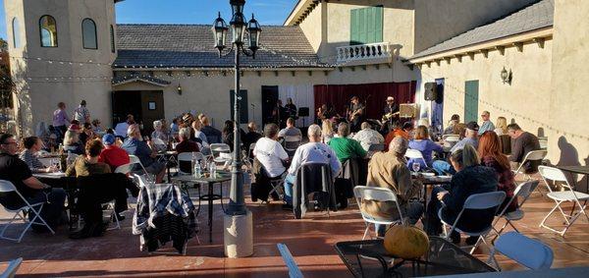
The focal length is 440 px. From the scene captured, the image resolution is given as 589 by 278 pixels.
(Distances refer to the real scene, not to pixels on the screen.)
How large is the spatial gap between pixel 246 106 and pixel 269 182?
10692 millimetres

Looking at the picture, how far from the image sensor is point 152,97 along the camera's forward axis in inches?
648

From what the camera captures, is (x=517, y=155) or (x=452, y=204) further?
(x=517, y=155)

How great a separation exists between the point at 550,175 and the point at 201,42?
51.4 ft

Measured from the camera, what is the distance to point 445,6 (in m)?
14.7

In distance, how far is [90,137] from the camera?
9.16 meters

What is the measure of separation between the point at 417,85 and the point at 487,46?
4.67 m

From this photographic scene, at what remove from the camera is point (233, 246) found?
466 cm

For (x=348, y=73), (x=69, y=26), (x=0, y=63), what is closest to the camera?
(x=69, y=26)

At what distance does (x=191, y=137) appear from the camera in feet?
28.1

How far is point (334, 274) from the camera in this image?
4.25m

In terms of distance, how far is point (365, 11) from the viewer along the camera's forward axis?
16172 mm

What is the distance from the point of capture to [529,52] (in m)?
9.58

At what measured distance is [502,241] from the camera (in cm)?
307

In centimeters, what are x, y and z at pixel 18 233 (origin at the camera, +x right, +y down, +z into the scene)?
(-367, 125, 578)

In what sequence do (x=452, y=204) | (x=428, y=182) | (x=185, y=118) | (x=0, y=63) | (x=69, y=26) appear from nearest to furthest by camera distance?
(x=452, y=204), (x=428, y=182), (x=185, y=118), (x=69, y=26), (x=0, y=63)

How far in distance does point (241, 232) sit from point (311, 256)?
0.81 meters

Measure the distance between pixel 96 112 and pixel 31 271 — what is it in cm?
1197

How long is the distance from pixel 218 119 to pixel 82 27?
5.70 meters

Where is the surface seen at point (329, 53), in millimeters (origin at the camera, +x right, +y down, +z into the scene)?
(1429, -3503, 17859)

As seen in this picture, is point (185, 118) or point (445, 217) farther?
point (185, 118)

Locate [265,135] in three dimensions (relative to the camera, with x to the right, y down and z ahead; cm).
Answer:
(-46, -6, 689)

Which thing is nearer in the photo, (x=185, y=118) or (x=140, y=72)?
(x=185, y=118)
